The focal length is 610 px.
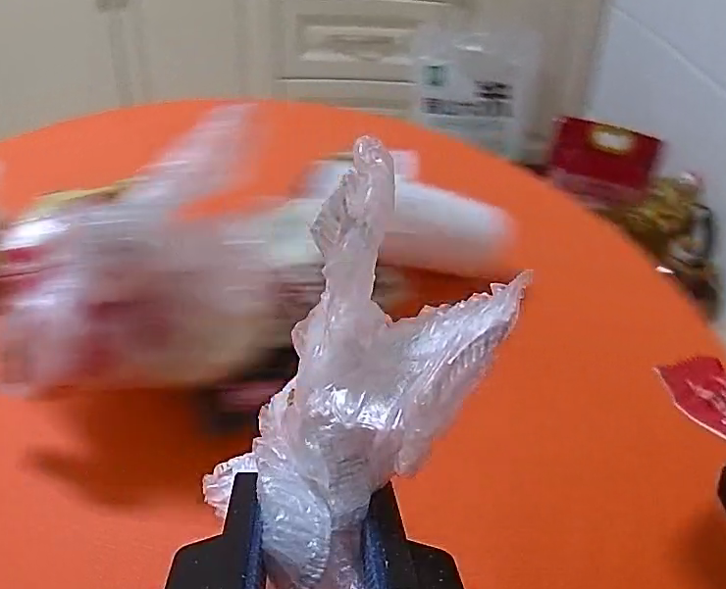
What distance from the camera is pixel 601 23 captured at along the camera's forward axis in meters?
1.502

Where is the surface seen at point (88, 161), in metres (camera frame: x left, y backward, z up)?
(0.213, -0.450, 0.108)

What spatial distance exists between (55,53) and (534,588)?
5.979 ft

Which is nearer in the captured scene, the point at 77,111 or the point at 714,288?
the point at 714,288

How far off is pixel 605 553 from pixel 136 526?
0.197 m

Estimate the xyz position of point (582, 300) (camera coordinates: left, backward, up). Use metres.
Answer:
(-0.127, -0.346, -0.002)

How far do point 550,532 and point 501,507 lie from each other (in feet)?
0.079

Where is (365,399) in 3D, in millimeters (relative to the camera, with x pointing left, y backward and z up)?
(-1, -118, -20)

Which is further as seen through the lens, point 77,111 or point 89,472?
point 77,111

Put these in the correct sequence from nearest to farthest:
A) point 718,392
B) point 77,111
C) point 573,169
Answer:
point 718,392
point 573,169
point 77,111

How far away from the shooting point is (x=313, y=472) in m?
0.113

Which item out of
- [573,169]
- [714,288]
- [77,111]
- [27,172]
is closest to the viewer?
[27,172]

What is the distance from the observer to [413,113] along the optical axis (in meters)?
1.654

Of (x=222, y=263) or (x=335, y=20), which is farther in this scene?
(x=335, y=20)

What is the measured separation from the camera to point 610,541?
0.233 meters

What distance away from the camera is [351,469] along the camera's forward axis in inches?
4.45

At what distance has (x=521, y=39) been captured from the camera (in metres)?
1.509

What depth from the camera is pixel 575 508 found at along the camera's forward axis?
246 mm

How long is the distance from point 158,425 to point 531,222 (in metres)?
0.265

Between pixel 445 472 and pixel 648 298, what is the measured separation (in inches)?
7.17

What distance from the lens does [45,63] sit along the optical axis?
156.3 centimetres

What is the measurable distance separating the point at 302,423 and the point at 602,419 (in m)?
0.212

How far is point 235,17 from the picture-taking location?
4.973 feet
